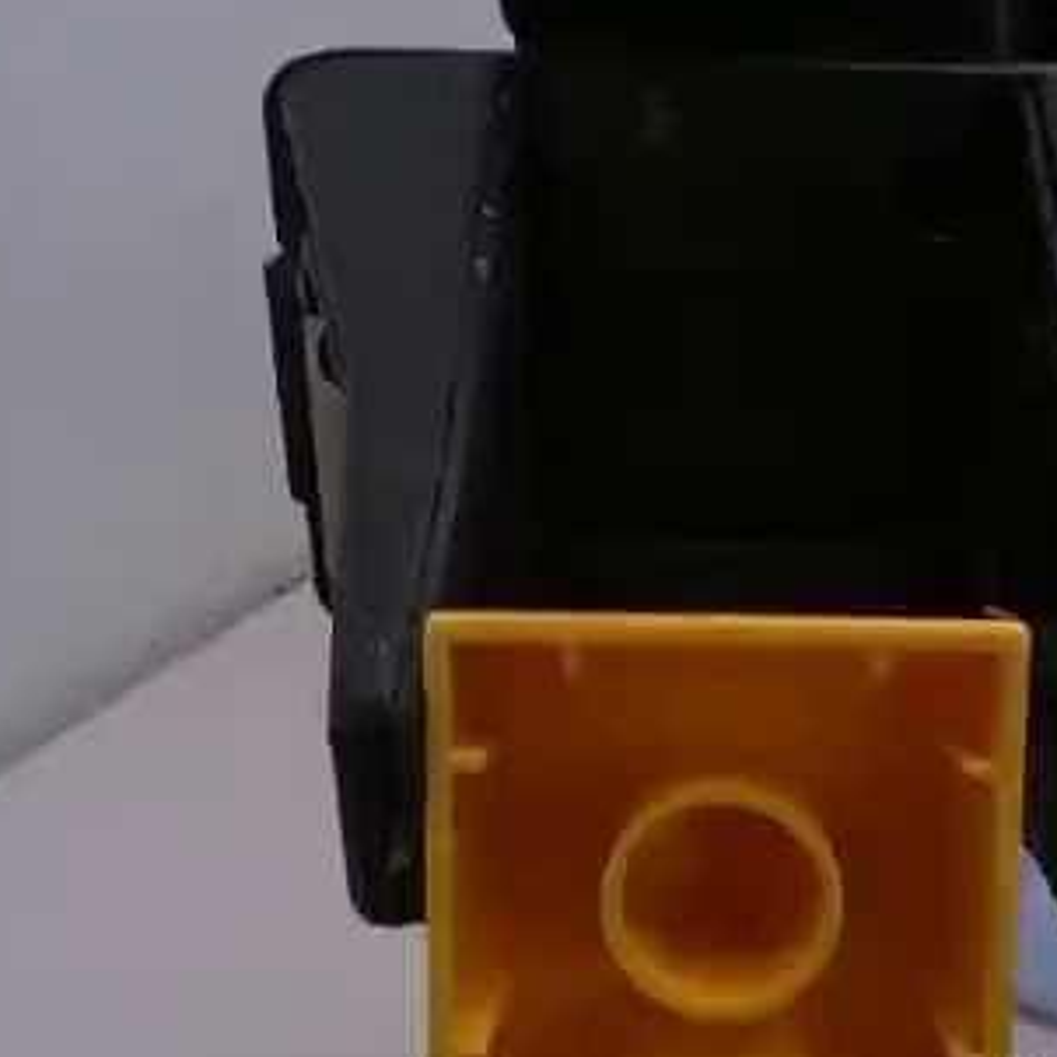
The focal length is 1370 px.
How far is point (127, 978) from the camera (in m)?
0.500
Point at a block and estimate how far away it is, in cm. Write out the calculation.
Position in the image: (733, 1037)
Edge pixels: (432, 1043), (1009, 1043)
Size in pixels = 1009 - 432 = 577 px
Physical size ≈ 3.1 cm
Distance = focal length · physical size / size in pixels = 1370 · 3.1 / 577 = 7.4 cm
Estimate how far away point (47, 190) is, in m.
0.576
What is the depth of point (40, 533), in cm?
61.8
